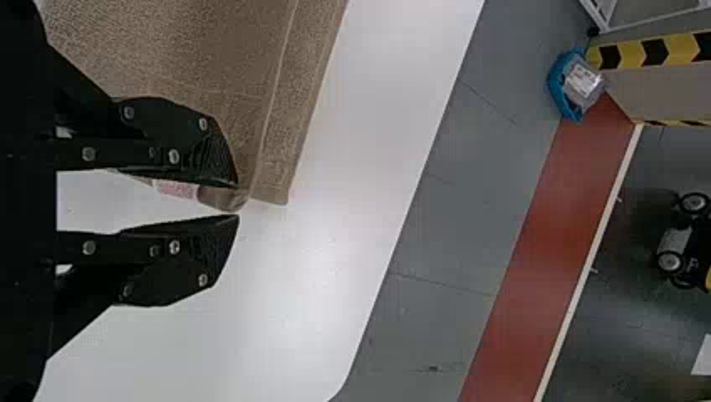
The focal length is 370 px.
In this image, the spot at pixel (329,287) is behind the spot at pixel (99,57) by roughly 13.4 cm.
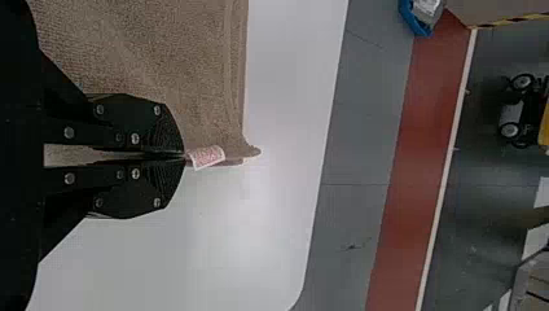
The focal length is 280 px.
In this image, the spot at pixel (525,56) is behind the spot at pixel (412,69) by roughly 139.0 cm.
